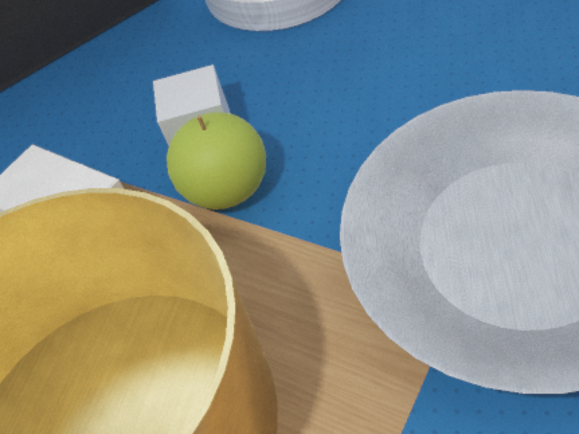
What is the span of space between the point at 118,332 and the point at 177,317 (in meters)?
0.03

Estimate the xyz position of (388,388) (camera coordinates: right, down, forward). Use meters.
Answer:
(0.051, 0.087, 0.379)

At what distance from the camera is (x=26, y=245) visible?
0.39 metres

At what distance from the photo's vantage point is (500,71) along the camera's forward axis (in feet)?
1.65

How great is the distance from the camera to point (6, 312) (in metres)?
0.41

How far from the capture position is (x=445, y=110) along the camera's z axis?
459mm

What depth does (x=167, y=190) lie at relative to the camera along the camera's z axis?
498mm

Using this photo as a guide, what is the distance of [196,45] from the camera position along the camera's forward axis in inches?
23.22

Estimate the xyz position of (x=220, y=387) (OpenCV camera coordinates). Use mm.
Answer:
(-26, 66, 297)

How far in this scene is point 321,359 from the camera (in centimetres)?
39.8

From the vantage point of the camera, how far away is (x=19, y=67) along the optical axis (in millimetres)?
593

